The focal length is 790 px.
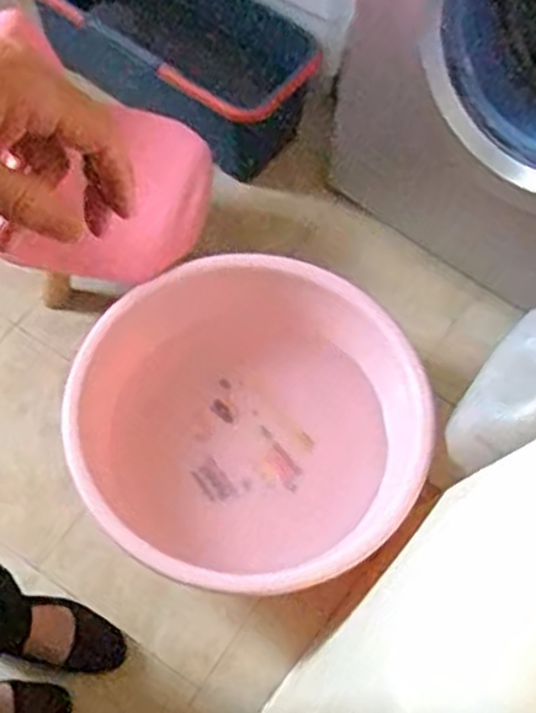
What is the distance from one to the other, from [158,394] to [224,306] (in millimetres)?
174

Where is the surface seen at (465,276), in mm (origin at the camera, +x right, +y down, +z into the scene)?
(330, -128, 1370)

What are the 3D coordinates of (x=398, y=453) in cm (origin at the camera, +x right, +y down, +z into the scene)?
(19.0, 14.5, 115.1)

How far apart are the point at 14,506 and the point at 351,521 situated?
513mm

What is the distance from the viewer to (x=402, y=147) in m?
1.324

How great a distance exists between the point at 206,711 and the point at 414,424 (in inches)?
19.85

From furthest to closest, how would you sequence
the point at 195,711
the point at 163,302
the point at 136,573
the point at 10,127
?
the point at 163,302, the point at 136,573, the point at 195,711, the point at 10,127

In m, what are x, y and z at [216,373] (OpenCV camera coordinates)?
(-0.082, 0.031, 1.245)

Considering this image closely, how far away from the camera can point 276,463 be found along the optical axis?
119.7 centimetres

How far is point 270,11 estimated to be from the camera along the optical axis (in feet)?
4.568

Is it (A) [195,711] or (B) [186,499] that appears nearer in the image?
(A) [195,711]

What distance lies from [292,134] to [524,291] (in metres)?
0.500

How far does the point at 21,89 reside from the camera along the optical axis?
33.8cm

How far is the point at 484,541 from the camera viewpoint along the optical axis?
2.852 feet

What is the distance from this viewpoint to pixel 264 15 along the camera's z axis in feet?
4.552

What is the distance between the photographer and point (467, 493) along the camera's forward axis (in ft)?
2.922

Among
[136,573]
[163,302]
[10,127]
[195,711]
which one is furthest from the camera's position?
[163,302]

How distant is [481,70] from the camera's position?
111.3 centimetres

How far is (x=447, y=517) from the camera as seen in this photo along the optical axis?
2.964 ft

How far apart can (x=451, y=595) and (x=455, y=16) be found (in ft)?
2.378

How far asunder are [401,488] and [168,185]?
0.553 meters

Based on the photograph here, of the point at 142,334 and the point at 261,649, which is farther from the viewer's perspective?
the point at 142,334

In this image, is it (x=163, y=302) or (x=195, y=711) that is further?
(x=163, y=302)
